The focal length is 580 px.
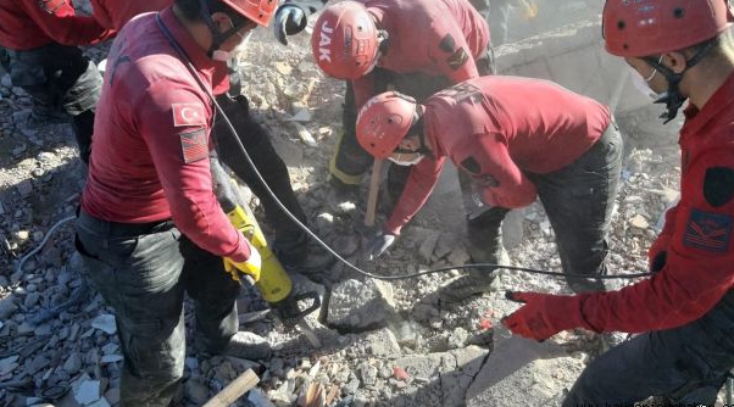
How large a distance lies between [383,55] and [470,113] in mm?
1324

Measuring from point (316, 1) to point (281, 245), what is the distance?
198 centimetres

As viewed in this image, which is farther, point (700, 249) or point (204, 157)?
point (204, 157)

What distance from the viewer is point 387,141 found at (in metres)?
3.25

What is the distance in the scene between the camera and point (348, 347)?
388cm

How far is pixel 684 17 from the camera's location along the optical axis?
2.27 m

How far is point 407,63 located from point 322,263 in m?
1.65

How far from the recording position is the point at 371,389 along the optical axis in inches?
142

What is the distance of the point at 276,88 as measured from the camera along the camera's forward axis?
574 centimetres

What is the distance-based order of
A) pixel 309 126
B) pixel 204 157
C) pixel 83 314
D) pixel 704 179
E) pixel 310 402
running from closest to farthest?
pixel 704 179, pixel 204 157, pixel 310 402, pixel 83 314, pixel 309 126

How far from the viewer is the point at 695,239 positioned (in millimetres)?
2143

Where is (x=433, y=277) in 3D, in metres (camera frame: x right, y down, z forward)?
(0.51, 0.57, 4.42)

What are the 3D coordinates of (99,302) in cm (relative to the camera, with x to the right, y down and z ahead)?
(-198, 74, 424)

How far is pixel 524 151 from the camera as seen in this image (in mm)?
3334

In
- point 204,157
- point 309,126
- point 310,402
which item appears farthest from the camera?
point 309,126

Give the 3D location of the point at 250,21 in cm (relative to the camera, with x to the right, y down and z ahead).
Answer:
(-54, -84, 266)

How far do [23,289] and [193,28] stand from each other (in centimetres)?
293

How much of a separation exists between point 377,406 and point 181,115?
2.15 m

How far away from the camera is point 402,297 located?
432 cm

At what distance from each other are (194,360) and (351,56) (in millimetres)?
2294

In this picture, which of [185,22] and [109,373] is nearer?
[185,22]

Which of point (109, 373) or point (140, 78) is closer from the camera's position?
point (140, 78)

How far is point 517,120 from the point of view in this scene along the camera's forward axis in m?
3.13
